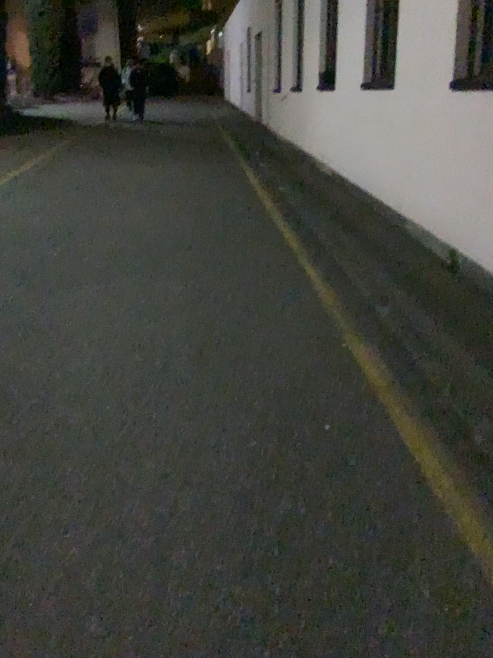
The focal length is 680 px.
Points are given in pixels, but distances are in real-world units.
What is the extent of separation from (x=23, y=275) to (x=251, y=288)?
1582 millimetres

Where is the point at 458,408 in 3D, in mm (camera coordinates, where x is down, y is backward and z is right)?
(343, -3026, 925)

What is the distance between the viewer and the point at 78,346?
3.57 meters

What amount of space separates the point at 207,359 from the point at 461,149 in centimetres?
230

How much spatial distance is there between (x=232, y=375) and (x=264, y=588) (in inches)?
56.5

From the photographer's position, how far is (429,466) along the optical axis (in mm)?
2595

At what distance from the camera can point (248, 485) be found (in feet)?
7.99

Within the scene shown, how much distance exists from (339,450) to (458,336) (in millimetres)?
1357

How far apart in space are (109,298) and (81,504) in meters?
2.16

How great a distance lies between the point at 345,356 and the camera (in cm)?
357

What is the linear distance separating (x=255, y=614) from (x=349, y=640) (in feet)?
0.83

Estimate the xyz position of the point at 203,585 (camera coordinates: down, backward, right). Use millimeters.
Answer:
(725, -1967, -122)

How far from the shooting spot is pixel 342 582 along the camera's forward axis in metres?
2.00

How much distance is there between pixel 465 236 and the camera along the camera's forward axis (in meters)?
4.47

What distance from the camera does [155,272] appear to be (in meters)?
4.81

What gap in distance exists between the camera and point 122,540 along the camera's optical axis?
2136 millimetres

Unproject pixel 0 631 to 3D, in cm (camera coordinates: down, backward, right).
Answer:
(78, -178, -64)

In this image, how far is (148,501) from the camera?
232 centimetres
